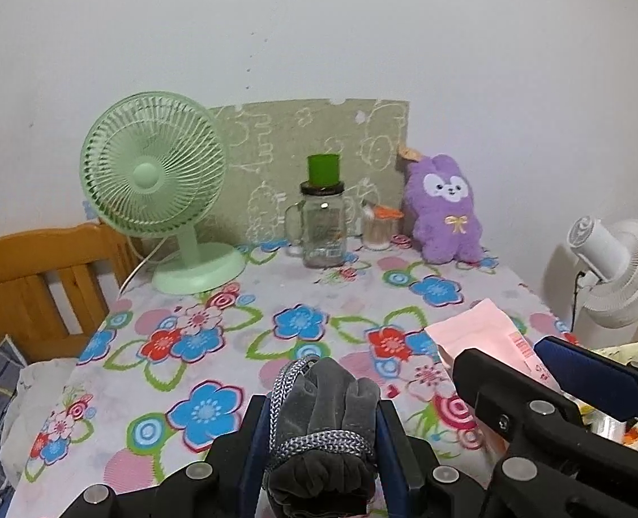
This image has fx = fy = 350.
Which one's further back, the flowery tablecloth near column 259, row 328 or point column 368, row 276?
Point column 368, row 276 lies farther out.
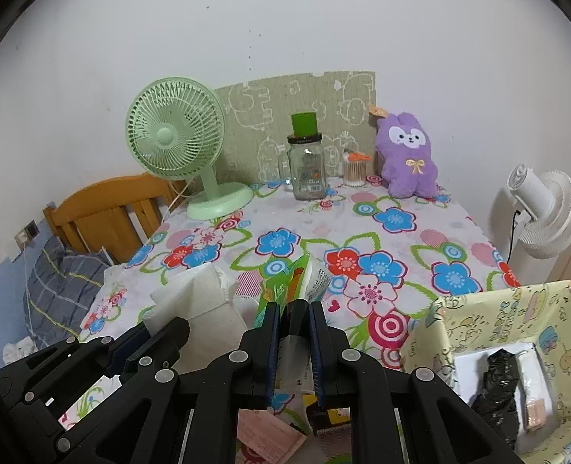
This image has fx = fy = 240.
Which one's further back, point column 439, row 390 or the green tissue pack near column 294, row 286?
The green tissue pack near column 294, row 286 lies farther out.
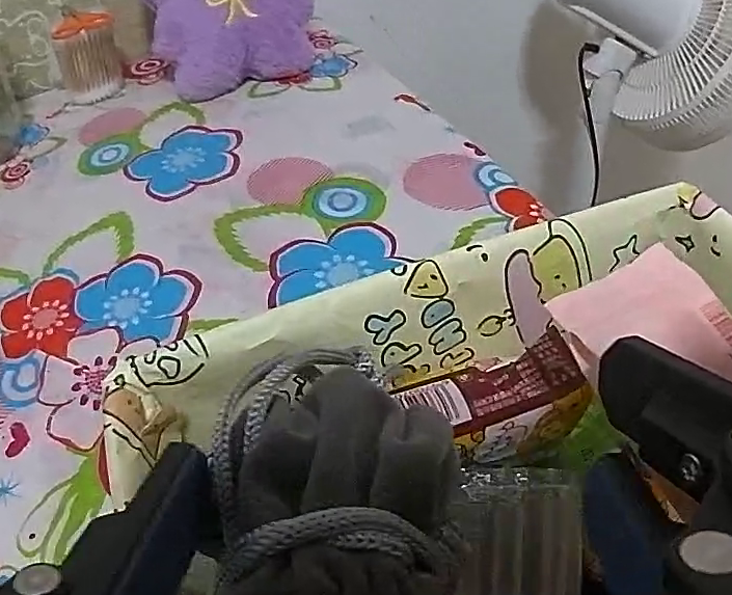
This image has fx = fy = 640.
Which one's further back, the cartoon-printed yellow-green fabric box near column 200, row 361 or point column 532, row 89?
Point column 532, row 89 lies farther out.
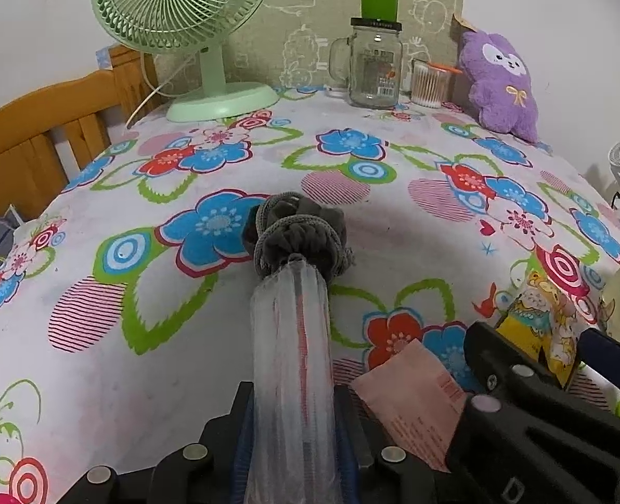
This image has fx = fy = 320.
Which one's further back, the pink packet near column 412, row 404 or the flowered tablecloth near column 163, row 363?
The flowered tablecloth lies farther out.
